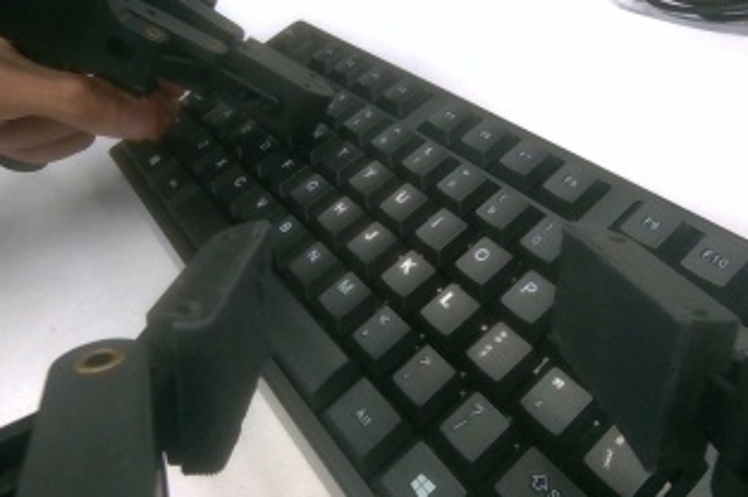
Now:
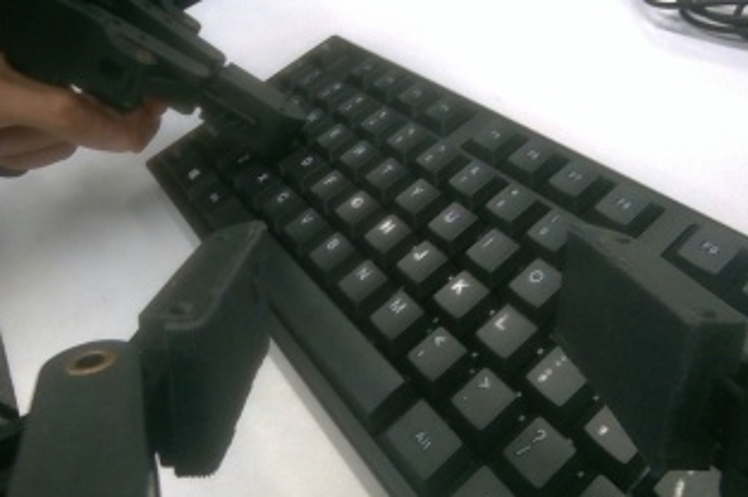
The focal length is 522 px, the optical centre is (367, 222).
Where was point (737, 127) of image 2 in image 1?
[691, 106]
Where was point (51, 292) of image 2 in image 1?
[12, 281]
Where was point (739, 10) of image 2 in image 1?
out of view
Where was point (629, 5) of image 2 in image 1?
out of view
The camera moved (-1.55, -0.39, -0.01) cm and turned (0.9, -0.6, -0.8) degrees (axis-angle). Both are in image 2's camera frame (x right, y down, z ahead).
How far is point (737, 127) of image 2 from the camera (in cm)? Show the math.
Match in image 1: (691, 106)
Lens distortion: small
With the camera's turn undone = (691, 106) rotated by (-0.9, 0.6, 0.8) degrees = (699, 118)
Disparity in x = 699 - 737 = -38 px
Pixels from centre = 699 - 367 = 332 px
Depth = (focal length * move right - pixels from centre * move ahead) / disparity = (522 * (-1.55) - 332 * (-0.01)) / (-38) = (-809.1 - (-3.32)) / (-38) = -805.78 / (-38) = 21.2 cm
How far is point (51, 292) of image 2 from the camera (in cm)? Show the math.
Match in image 1: (12, 281)
Lens distortion: small
With the camera's turn undone = (12, 281) rotated by (-0.9, 0.6, 0.8) degrees = (18, 284)
Disparity in x = 18 - 51 = -33 px
Pixels from centre = 18 - 367 = -349 px
Depth = (focal length * move right - pixels from centre * move ahead) / disparity = (522 * (-1.55) - (-349) * (-0.01)) / (-33) = (-809.1 - 3.49) / (-33) = -812.59 / (-33) = 24.6 cm
